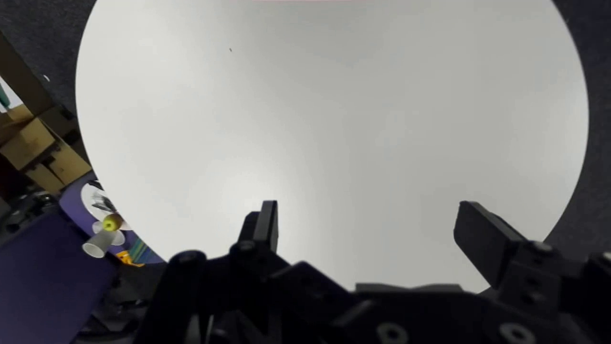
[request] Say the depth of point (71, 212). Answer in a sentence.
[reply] The range from the camera to point (71, 212) is 1.357 meters.
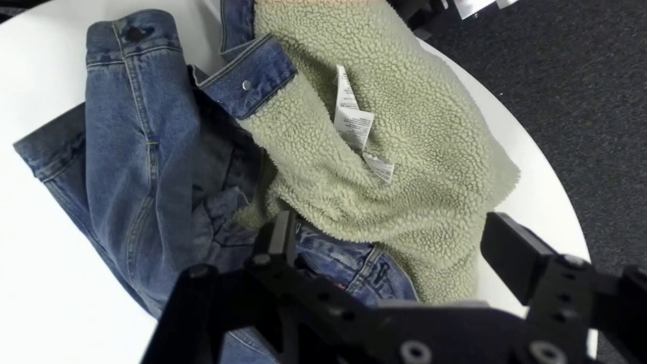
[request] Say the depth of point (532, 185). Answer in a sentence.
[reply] The range from the camera to point (532, 185) is 0.472 meters.
